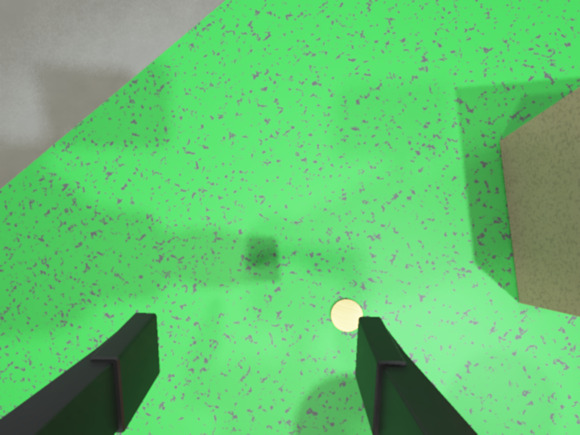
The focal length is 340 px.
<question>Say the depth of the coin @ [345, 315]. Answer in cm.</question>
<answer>~20.1 centimeters.</answer>
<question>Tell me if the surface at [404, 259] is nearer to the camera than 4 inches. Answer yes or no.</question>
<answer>No.</answer>
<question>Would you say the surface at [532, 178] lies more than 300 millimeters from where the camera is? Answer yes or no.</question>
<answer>No.</answer>
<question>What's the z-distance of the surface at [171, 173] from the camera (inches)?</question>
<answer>~8.9 inches.</answer>
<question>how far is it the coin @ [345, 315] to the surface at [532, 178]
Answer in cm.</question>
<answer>~12.3 centimeters.</answer>
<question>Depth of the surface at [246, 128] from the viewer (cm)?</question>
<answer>~22.3 centimeters.</answer>
